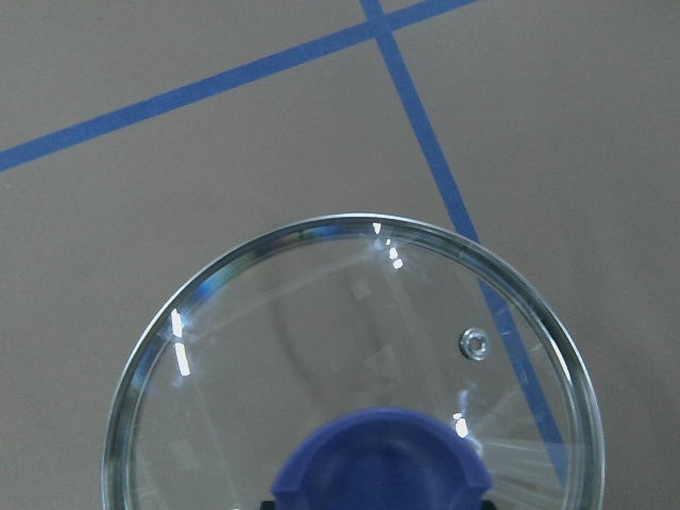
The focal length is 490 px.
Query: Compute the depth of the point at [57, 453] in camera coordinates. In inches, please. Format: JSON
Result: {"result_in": 9.8}
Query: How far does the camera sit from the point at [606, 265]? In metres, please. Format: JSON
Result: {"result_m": 0.271}
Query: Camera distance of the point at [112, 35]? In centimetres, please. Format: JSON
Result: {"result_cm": 26.2}
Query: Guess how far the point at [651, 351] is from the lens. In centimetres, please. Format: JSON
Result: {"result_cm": 27.0}
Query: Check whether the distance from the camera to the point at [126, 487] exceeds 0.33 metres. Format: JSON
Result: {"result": false}
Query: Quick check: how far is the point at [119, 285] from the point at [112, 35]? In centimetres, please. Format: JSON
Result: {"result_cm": 13.3}
